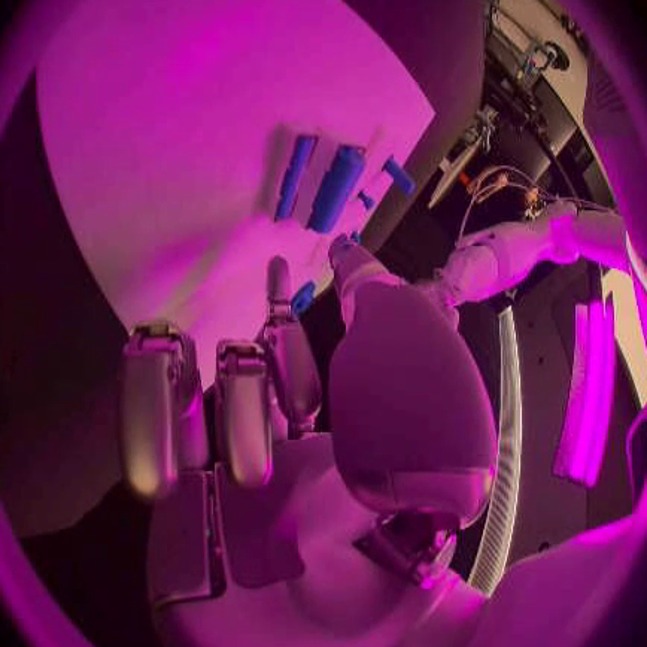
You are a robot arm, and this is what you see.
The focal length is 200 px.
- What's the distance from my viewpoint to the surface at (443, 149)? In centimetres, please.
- 41.2 cm
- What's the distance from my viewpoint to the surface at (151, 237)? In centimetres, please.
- 7.6 cm
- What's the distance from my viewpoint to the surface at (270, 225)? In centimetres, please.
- 15.6 cm
